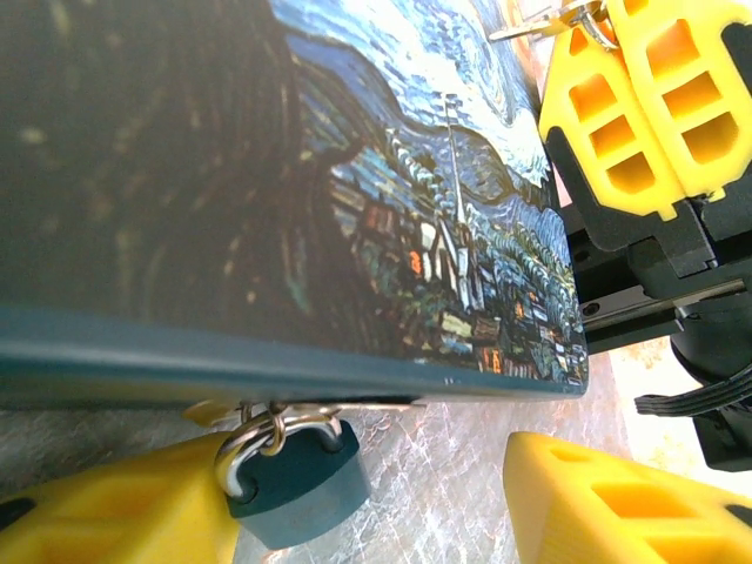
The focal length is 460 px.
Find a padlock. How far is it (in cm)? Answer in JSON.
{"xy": [301, 490], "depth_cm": 7.9}
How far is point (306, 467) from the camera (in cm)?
8.2
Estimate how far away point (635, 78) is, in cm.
11.2
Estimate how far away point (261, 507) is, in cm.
7.9
